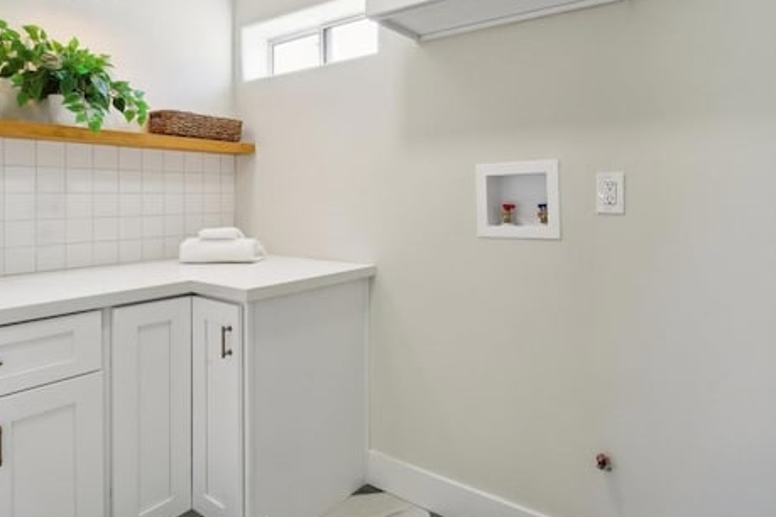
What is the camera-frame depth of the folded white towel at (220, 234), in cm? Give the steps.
Opposite edges: (196, 236), (245, 234)
Physical span across the line of sight ≈ 20.6 cm
Span in the image = √((245 − 196)² + (236 − 234)²) = 49 px
Focal length ≈ 510 px
Depth = focal length × physical span ÷ span in the image = 510 × 20.6 ÷ 49 = 214.4 cm
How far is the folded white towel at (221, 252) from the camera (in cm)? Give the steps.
Opposite edges: (179, 250), (263, 250)
Physical span across the line of sight ≈ 35.3 cm
Span in the image = 263 − 179 = 84 px
Depth = focal length × physical span ÷ span in the image = 510 × 35.3 ÷ 84 = 214.3 cm
